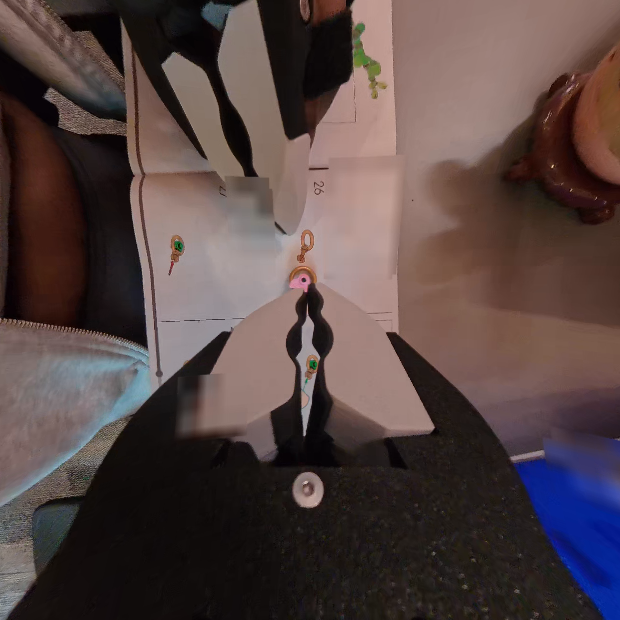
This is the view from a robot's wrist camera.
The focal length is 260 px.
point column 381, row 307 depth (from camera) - 183 millimeters
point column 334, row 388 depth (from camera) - 74 millimeters
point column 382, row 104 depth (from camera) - 175 millimeters
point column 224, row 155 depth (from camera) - 134 millimeters
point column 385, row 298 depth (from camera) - 182 millimeters
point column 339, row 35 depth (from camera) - 108 millimeters
